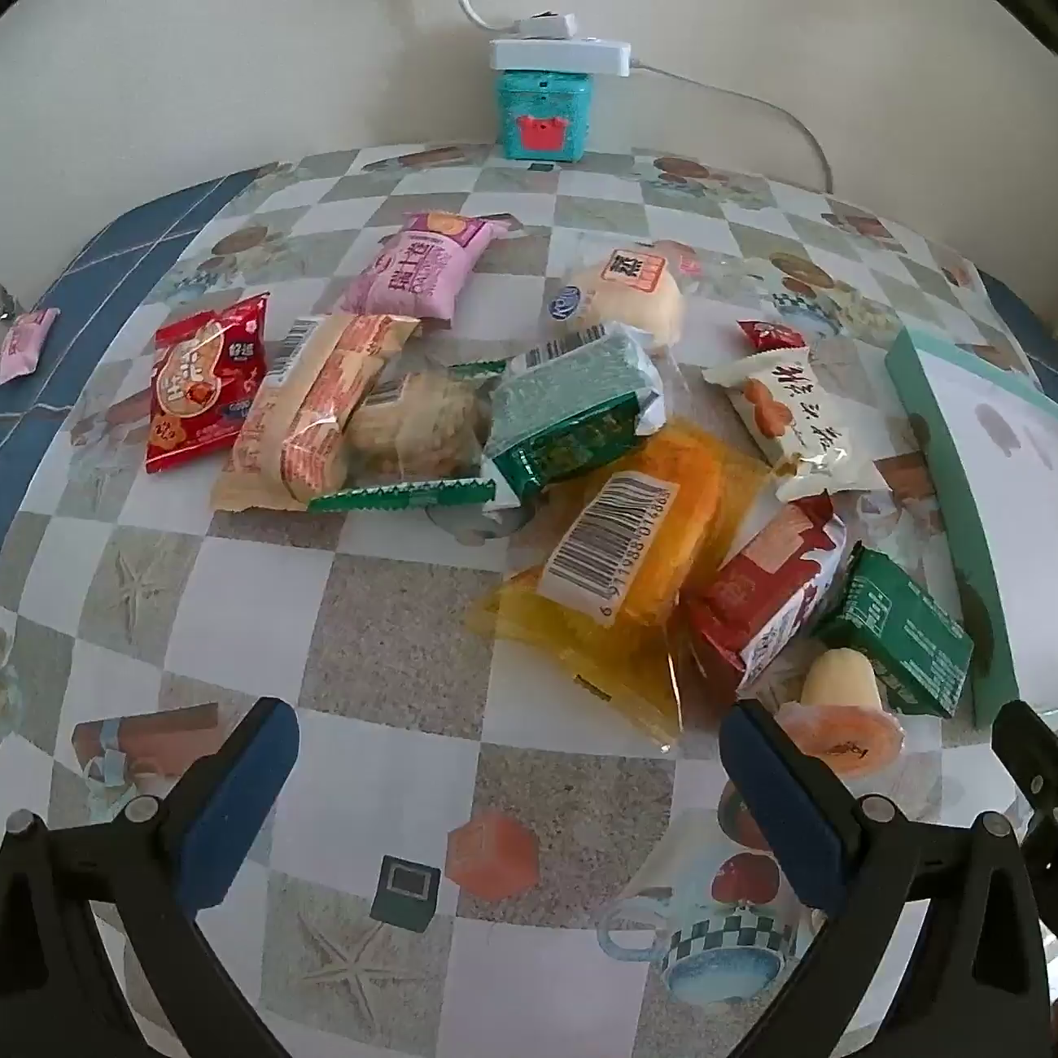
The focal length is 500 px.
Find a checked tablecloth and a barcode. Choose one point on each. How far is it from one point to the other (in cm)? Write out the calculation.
Checked tablecloth: pixel (378, 619), depth ~ 17.6 cm
Barcode: pixel (631, 538), depth ~ 14.3 cm
Offset across the image ~ 8.7 cm
Depth offset = 17.6 - 14.3 = 3.3 cm
Distance = sqrt(offset across the image**2 + depth offset**2) = sqrt(8.7**2 + 3.3**2) = 9.3 cm
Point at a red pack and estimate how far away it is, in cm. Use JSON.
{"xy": [203, 383], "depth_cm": 19.2}
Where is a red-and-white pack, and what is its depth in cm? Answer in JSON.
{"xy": [769, 603], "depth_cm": 13.1}
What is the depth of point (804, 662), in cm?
16.4
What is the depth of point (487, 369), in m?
0.195
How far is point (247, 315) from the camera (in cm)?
20.3
